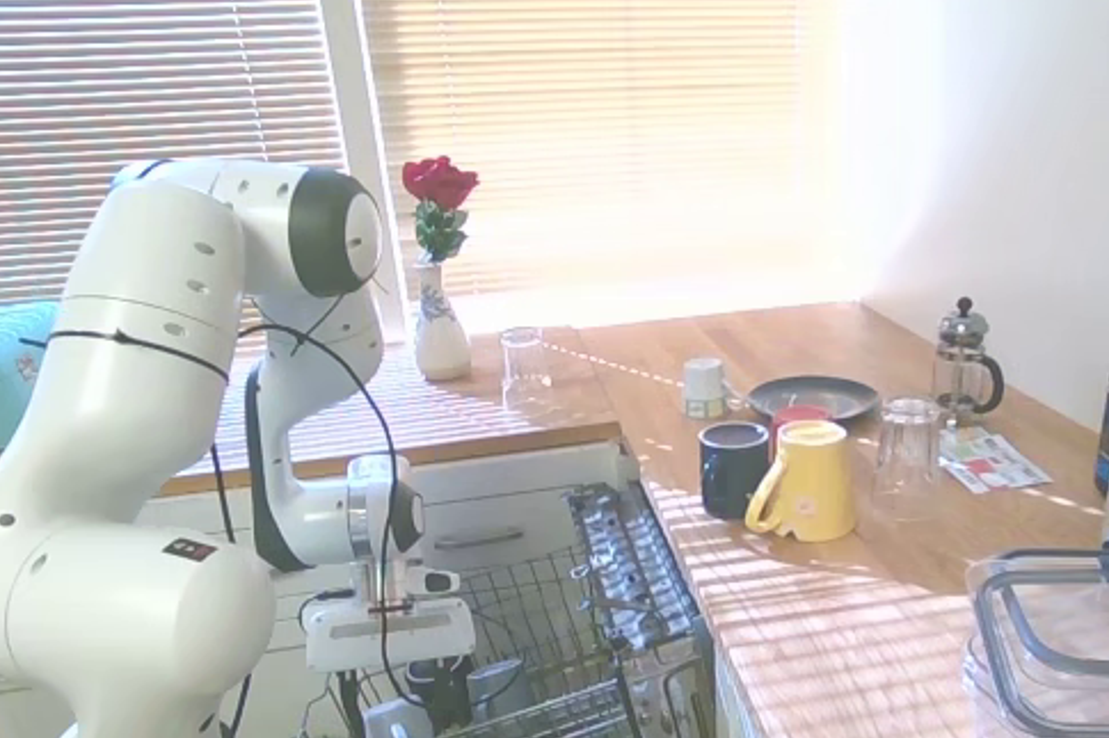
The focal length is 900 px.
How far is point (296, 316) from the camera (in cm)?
82.2
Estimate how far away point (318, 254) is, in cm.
69.5
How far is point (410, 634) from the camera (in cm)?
110.0
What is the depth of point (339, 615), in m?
1.081
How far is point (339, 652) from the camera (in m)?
1.077
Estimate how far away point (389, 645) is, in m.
1.093
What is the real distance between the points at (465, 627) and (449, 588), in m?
0.054
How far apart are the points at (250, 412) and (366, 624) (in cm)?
31.9
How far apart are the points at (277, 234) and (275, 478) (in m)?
0.347
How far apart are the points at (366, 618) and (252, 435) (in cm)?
28.7
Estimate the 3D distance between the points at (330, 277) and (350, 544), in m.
0.381
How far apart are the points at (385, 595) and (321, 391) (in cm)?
30.2
